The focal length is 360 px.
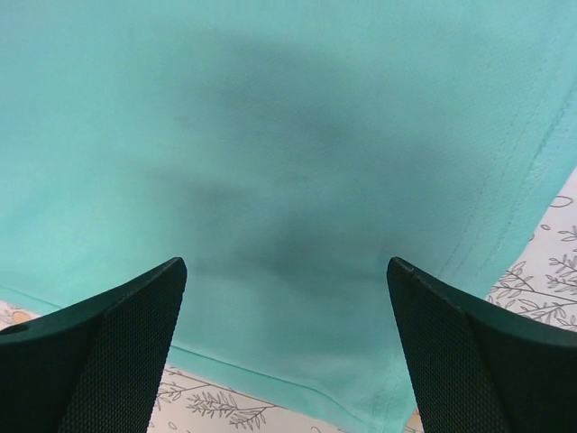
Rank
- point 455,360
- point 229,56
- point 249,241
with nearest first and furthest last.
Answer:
point 455,360 < point 229,56 < point 249,241

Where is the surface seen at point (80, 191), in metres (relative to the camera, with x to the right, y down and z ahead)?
(-0.106, -0.015, 0.180)

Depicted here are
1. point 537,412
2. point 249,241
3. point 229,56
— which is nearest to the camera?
point 537,412

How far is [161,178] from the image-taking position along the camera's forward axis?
0.171 m

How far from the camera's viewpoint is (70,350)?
72 millimetres

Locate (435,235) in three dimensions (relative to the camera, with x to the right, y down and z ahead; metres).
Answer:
(0.066, 0.007, 0.160)

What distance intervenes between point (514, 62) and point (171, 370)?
22.6 centimetres

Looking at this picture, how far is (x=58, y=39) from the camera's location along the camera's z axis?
159 millimetres

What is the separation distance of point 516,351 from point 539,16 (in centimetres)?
13.0

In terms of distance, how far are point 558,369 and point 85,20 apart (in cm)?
20.0

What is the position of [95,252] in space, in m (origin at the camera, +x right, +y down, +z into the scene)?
(-0.104, 0.017, 0.189)

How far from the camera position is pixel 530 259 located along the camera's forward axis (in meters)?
0.157

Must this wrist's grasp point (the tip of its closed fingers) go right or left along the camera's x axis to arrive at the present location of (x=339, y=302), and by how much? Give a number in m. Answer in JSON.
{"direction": "right", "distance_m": 0.027}

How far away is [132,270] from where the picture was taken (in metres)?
0.189

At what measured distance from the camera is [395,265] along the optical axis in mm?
140

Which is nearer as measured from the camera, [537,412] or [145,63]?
[537,412]

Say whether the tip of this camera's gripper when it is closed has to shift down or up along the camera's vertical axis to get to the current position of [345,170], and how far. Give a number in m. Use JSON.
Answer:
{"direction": "up", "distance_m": 0.041}

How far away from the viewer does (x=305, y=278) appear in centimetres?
17.6

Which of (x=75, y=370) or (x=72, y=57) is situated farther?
(x=72, y=57)

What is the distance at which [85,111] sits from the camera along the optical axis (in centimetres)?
16.7

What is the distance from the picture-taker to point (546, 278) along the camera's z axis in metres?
0.158

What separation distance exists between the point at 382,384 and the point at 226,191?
0.425ft

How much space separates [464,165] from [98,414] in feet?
0.503

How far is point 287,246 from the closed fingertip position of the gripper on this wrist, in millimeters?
24

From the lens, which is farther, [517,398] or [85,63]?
[85,63]

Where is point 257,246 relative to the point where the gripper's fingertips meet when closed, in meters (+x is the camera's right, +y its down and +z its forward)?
(-0.014, -0.006, 0.025)

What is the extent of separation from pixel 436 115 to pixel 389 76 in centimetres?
2.6
